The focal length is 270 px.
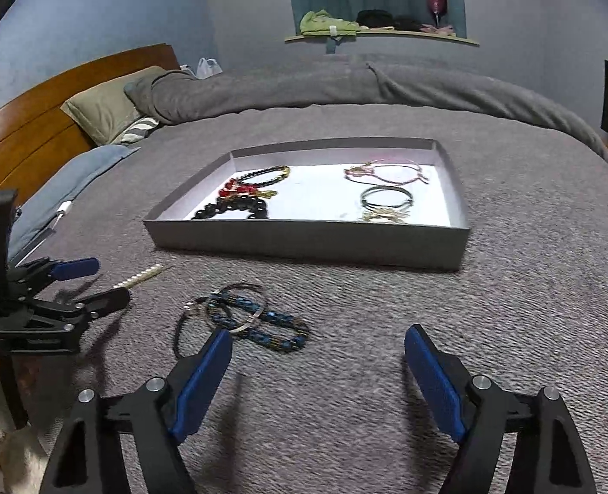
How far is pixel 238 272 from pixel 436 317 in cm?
14.4

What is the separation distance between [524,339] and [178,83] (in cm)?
140.5

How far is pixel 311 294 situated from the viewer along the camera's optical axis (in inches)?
6.71

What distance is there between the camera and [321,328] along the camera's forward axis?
148mm

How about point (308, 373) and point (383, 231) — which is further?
point (383, 231)

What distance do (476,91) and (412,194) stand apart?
58.3cm

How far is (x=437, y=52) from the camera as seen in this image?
1509 mm

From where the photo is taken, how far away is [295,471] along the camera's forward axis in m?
0.09

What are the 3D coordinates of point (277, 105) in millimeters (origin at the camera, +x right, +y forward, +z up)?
(-87, 745, 442)

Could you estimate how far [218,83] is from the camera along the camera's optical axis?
0.96 meters

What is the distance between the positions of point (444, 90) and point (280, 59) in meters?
1.91

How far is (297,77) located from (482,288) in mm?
822

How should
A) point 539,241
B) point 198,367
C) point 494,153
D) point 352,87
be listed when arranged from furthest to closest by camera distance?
point 352,87, point 494,153, point 539,241, point 198,367

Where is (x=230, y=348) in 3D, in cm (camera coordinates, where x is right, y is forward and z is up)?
(-3.3, 11.1, -4.5)

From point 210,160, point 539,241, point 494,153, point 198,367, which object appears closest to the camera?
point 198,367

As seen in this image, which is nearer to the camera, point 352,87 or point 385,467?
point 385,467

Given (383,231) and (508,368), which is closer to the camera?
(508,368)

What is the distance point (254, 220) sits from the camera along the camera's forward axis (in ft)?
0.61

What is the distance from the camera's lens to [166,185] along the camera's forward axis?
16.28 inches

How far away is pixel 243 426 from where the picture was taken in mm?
111

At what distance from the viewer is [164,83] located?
3.117 ft

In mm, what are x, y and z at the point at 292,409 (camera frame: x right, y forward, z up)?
(-6, 114, -80)

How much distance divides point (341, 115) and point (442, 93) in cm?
30.2
